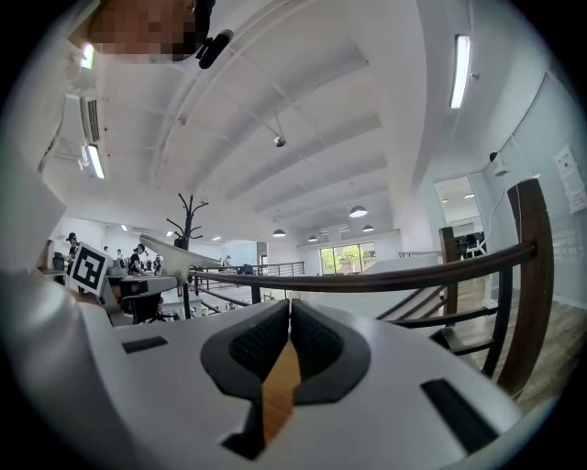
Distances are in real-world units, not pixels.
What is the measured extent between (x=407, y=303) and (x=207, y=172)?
17.313 feet

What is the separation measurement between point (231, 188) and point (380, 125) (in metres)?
4.783

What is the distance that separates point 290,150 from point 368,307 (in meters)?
3.719

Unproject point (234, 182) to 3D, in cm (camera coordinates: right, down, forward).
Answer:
(-201.4, -172.1, 426.0)

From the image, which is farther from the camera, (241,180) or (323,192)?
(323,192)

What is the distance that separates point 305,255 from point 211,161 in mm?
5533

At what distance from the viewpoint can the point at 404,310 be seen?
4.900ft

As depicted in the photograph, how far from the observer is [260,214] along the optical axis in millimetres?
6281

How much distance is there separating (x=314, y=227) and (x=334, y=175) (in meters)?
3.181

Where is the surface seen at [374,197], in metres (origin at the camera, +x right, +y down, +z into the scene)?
(3.214, -1.449, 5.047)

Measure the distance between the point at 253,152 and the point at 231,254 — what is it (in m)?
4.533

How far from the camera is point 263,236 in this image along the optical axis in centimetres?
622.0

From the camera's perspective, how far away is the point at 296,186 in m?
4.776

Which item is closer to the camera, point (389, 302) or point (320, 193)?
point (389, 302)

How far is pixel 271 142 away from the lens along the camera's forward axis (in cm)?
289.6

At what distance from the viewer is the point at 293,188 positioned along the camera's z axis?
16.046ft

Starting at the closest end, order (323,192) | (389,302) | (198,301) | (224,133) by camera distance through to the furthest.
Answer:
1. (198,301)
2. (389,302)
3. (224,133)
4. (323,192)

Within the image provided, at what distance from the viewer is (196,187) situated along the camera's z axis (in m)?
3.967

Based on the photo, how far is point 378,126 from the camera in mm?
2274

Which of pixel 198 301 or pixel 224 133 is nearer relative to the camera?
pixel 198 301

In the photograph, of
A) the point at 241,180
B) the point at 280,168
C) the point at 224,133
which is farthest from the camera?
the point at 241,180

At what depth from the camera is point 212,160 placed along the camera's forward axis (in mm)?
3039

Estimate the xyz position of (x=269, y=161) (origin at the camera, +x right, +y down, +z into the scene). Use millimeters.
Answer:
(-699, -1991, 3514)
